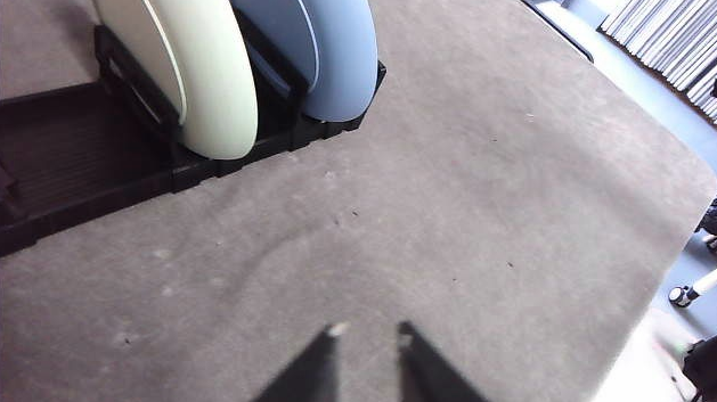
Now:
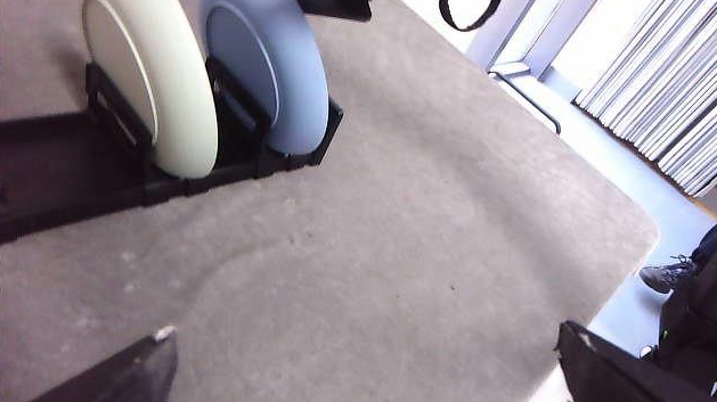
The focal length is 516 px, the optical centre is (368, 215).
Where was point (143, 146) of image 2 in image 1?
[169, 125]
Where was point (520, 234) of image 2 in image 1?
[576, 195]
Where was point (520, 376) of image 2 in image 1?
[590, 361]
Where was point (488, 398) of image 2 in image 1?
[558, 389]
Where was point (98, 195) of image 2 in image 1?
[122, 185]
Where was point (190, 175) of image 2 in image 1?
[226, 157]
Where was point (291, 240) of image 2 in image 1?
[336, 221]
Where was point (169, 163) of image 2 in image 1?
[200, 144]
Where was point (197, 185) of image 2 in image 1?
[231, 165]
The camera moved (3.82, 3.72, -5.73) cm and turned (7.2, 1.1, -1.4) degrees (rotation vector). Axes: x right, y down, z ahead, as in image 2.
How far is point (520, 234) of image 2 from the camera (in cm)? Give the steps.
In image 1: (576, 195)
Lens distortion: small
With the camera's turn undone = (576, 195) rotated by (-7.2, -1.1, 1.4) degrees = (565, 265)
Disparity in x = 565 - 520 = 45 px
Pixels from centre = 565 - 368 = 197 px
Depth = (focal length * move right - pixels from centre * move ahead) / disparity = (516 * 3.82 - 197 * (-5.73)) / 45 = (1971.12 - (-1128.81)) / 45 = 3099.93 / 45 = 68.9 cm
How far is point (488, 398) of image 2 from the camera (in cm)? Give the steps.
In image 1: (558, 389)
Lens distortion: small
With the camera's turn undone = (558, 389) rotated by (-7.2, -1.1, 1.4) degrees = (551, 468)
Disparity in y = 468 - 398 = 70 px
Pixels from centre = 468 - 215 = 253 px
Depth = (focal length * move down - pixels from centre * move ahead) / disparity = (516 * 3.72 - 253 * (-5.73)) / 70 = (1919.52 - (-1449.69)) / 70 = 3369.21 / 70 = 48.1 cm
